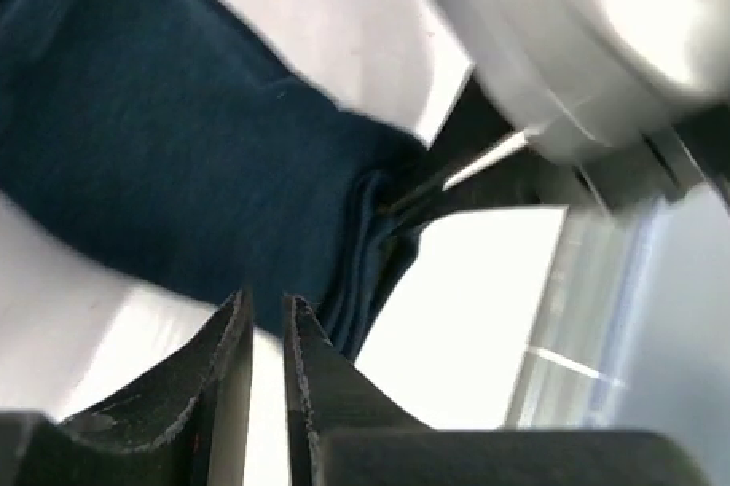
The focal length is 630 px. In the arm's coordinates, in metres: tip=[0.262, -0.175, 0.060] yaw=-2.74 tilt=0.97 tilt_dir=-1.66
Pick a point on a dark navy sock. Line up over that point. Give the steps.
Dark navy sock: pixel (120, 102)
Going straight down, the gripper lands at: (185, 283)
Gap right in the image ≈ -0.020 m
Gap up in the image ≈ 0.052 m
Image right, in the arm's axes = (cos(yaw), sin(yaw)) = (cos(-2.74), sin(-2.74)) = (-0.920, -0.391)
Image up, in the arm's axes = (-sin(yaw), cos(yaw)) = (0.391, -0.920)
Move = gap right × image right + gap up × image up = -0.020 × (-0.920, -0.391) + 0.052 × (0.391, -0.920) = (0.039, -0.040) m
Goal = tip + move = (0.262, -0.175) + (0.039, -0.040) = (0.301, -0.215) m
Length of the move = √(0.039² + (-0.040)²) = 0.056 m
Lined up before the move (within 0.02 m)? 0.056 ≥ 0.02, so no
